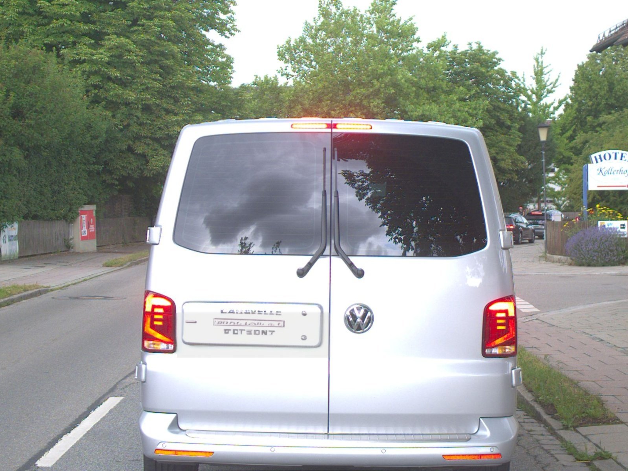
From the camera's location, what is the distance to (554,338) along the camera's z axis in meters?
15.2

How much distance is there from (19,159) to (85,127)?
722cm

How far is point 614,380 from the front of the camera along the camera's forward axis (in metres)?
11.4

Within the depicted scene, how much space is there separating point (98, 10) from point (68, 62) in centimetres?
569

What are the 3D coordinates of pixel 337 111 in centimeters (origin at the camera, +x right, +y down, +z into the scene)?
(138, -720, 7864)

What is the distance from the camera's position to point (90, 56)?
4439 cm

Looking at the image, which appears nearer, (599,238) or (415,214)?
(415,214)

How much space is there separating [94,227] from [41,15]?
765 cm

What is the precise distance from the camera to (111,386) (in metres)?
11.5

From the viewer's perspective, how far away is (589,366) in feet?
40.8

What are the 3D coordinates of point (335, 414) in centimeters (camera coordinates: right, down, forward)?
(10, 80, 605)

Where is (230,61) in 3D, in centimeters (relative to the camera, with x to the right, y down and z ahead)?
(-313, -647, 5037)

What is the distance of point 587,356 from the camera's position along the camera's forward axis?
13.3 meters

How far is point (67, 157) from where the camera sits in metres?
41.0

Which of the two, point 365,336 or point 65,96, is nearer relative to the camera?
point 365,336

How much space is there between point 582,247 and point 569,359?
21.0 m

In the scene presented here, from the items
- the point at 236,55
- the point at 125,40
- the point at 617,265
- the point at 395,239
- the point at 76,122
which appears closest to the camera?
the point at 395,239

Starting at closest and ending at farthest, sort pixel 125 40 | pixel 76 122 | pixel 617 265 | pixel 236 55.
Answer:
pixel 617 265 < pixel 76 122 < pixel 125 40 < pixel 236 55

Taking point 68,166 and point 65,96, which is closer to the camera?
point 65,96

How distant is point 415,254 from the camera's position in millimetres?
6081

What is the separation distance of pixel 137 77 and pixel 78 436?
37.6m

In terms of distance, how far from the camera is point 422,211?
244 inches

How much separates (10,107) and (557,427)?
25.4 m
